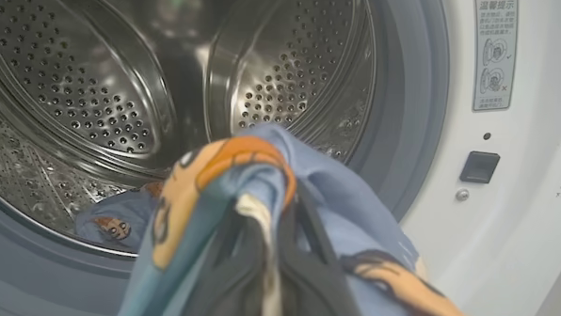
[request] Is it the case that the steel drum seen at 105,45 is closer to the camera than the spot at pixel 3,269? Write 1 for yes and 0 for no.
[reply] 0
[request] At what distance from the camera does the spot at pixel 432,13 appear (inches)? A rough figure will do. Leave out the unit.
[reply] 9
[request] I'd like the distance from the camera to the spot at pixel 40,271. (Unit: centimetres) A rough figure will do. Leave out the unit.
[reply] 32
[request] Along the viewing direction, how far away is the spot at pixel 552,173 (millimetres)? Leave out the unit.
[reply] 287
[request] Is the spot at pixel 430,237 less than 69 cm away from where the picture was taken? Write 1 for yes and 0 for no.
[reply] 1
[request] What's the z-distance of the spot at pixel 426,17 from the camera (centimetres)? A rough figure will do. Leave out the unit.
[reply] 23
